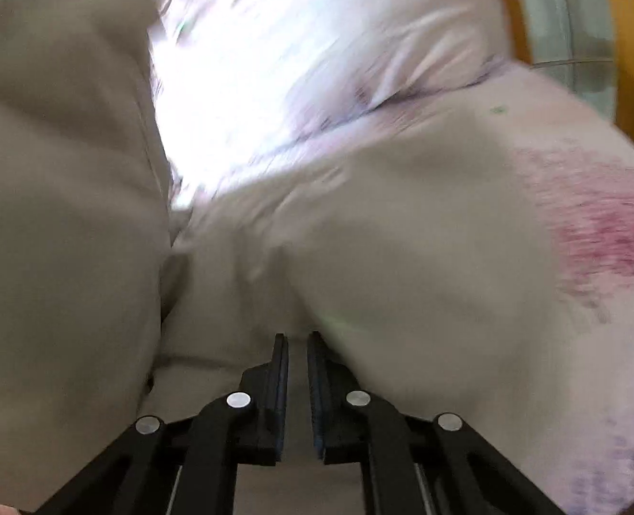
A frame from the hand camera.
measured depth of point (298, 65) (centimeters) ... 31
measured depth of point (385, 90) (centimeters) ... 35
measured depth of point (332, 425) (centimeters) ... 6
measured depth of point (262, 437) (centimeters) ... 6
measured depth of point (240, 414) (centimeters) ... 6
